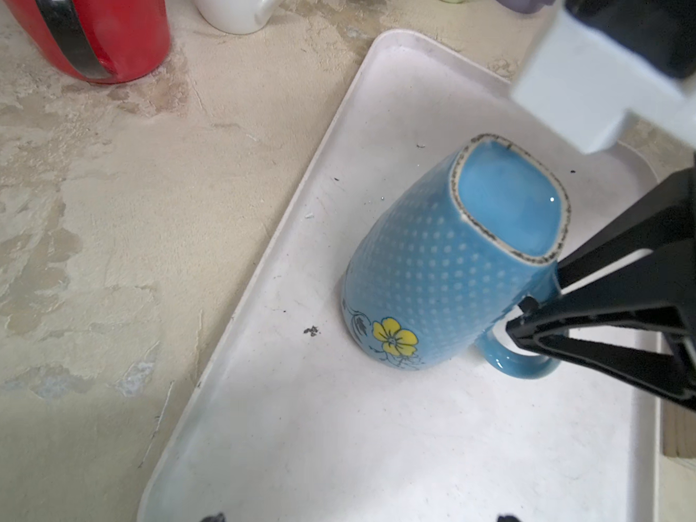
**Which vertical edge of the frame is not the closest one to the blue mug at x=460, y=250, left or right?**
Left.

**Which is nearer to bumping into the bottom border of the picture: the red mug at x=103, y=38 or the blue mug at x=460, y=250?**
The blue mug.

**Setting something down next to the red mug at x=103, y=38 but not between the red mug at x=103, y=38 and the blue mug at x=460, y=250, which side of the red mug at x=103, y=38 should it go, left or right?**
Left.

